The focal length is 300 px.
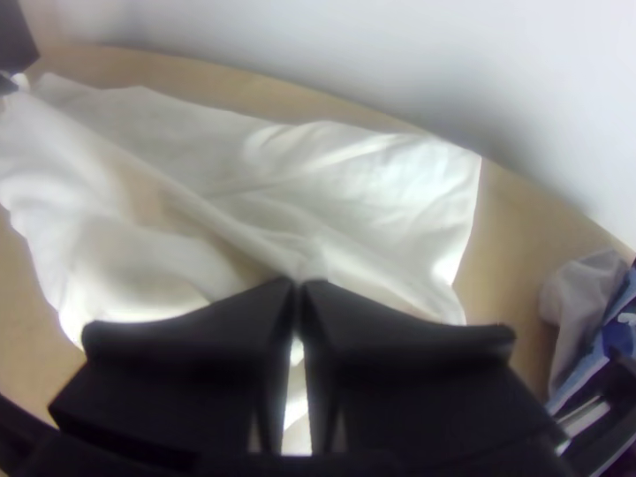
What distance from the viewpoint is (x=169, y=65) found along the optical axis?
0.32 m

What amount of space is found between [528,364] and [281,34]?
0.49 m

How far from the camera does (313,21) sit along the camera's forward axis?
33.0 centimetres

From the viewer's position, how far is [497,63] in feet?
0.89

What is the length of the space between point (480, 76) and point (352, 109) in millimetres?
183

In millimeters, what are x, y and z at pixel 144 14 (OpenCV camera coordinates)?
(-335, -425, 394)

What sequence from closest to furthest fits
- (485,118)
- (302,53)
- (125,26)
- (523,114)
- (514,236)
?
(514,236) < (523,114) < (485,118) < (302,53) < (125,26)

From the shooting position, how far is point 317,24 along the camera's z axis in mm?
331

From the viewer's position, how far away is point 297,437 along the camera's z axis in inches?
5.87

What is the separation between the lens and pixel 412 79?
13.73 inches

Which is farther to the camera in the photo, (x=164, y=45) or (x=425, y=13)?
(x=164, y=45)

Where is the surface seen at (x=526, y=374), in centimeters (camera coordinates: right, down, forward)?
(15.9, 10.9, 17.3)

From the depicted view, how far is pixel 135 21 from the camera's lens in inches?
16.32

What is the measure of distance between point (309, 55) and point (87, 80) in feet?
1.14

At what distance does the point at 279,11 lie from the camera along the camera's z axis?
331mm

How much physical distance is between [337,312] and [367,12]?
37.3 cm

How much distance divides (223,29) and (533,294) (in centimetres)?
53.9

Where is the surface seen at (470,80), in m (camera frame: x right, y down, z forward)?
(0.198, -0.192, 0.311)

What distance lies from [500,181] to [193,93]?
0.34m

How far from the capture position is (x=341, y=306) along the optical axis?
6.7cm

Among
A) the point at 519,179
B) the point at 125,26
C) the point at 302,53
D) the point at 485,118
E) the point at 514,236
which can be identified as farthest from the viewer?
the point at 125,26

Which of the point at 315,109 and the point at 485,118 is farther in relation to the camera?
the point at 485,118

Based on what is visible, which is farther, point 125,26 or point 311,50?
point 125,26
